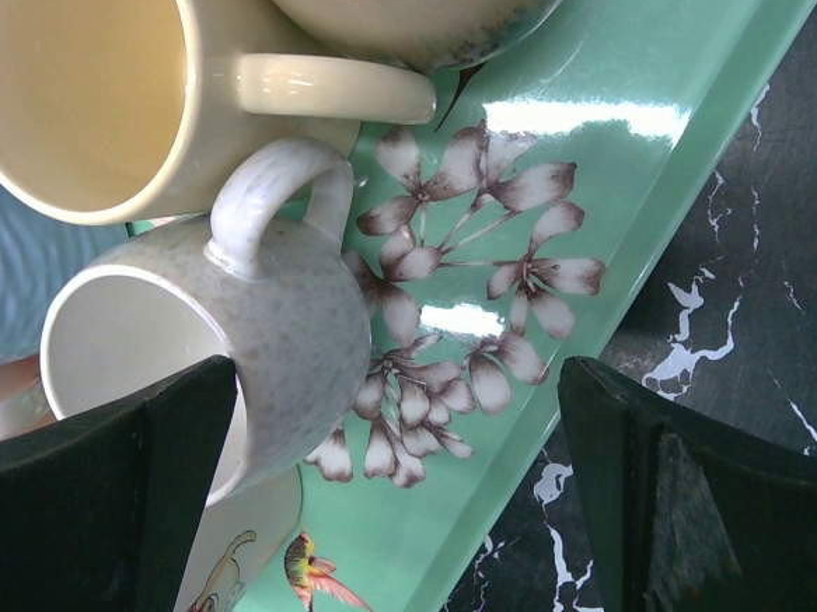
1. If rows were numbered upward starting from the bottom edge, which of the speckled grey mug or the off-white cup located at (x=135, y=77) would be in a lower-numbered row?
The speckled grey mug.
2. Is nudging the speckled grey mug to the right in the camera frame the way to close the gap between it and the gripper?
Yes.
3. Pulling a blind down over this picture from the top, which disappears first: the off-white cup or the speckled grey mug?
The off-white cup.
